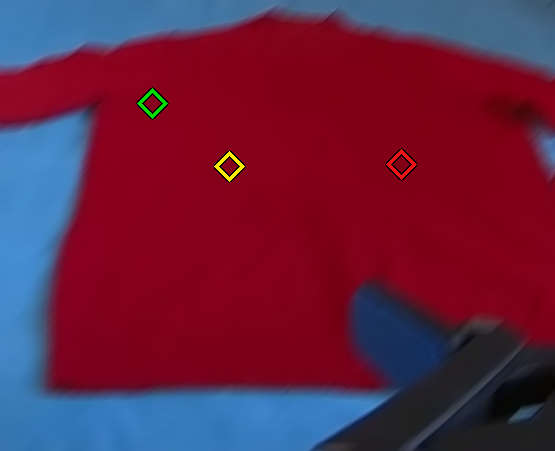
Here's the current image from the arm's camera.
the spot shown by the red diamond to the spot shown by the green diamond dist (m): 0.26
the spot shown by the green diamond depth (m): 0.61
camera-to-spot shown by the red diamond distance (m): 0.55
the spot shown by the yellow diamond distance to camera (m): 0.53
